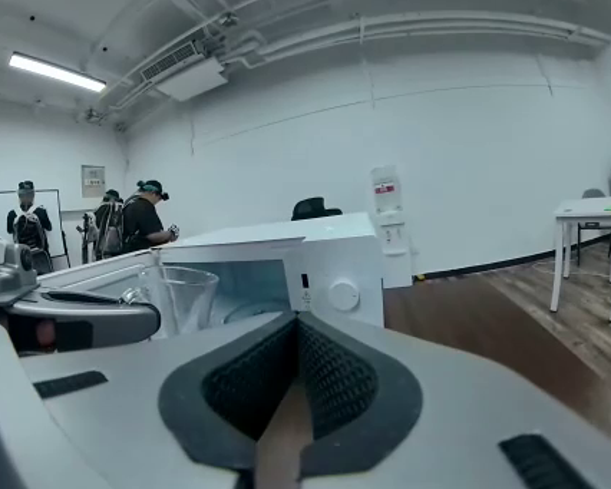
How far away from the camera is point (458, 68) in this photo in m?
1.742

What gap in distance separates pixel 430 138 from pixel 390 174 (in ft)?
2.216

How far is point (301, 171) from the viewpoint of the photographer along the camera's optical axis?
249.9 centimetres

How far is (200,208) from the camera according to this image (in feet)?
9.794

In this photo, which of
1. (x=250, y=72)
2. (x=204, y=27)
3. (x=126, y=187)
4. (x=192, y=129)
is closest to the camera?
(x=204, y=27)

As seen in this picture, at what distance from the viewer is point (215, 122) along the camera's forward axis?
2674 mm

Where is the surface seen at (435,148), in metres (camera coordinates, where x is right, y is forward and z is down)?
(1.453, 2.048, -1.023)

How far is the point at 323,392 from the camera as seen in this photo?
0.294 ft

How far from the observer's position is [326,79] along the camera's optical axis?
2.185 metres

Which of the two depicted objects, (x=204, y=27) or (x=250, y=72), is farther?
(x=250, y=72)

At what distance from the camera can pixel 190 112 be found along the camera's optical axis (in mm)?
2754

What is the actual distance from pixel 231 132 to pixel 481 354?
3.191 m

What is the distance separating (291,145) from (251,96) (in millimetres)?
958

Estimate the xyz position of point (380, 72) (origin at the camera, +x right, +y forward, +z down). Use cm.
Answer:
(91.4, 200.4, -199.7)

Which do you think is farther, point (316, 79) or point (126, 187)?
point (126, 187)

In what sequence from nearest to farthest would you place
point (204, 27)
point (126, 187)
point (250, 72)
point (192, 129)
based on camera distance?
1. point (204, 27)
2. point (250, 72)
3. point (192, 129)
4. point (126, 187)

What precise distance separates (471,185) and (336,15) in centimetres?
252.4

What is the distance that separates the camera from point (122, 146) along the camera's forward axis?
124.02 inches

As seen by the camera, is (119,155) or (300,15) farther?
(119,155)

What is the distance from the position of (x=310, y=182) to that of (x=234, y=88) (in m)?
1.812

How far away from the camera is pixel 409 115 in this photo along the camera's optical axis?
80.37 inches

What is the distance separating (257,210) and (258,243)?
2.511 metres

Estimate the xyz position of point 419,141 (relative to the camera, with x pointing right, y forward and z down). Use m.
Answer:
(1.283, 2.078, -1.112)
